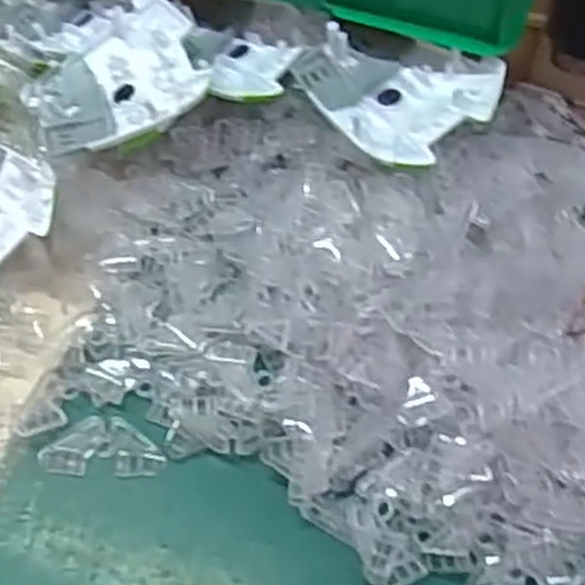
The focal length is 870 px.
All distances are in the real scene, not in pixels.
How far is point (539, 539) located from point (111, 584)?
21.3 cm

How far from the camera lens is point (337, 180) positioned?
50.9 centimetres

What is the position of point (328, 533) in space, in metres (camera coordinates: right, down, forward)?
(0.019, 0.124, 0.453)

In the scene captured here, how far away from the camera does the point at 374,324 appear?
0.462 m

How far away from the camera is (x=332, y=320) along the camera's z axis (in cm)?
46.7

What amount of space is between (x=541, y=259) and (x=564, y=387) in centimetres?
7.1

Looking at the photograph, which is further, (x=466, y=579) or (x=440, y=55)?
(x=440, y=55)

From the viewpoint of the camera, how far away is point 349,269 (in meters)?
0.475

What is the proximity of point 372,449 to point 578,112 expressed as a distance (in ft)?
0.849

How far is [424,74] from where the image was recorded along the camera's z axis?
525mm

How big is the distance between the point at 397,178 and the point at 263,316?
4.38 inches

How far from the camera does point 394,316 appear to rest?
1.515ft

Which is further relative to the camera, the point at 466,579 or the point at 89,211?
the point at 89,211

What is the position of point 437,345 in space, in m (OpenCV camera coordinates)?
(0.075, 0.027, 0.448)

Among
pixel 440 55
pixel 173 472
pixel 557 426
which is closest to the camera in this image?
pixel 557 426

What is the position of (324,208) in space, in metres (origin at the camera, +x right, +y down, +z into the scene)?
(0.019, -0.049, 0.505)

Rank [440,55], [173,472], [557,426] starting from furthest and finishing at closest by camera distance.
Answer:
[440,55] > [173,472] > [557,426]

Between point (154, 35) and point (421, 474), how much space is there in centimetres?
32.0

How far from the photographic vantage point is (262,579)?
0.443 metres

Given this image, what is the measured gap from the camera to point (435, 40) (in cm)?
51.3

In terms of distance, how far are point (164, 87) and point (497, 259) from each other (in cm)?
23.2

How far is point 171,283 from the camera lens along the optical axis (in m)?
0.513

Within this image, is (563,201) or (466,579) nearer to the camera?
(466,579)
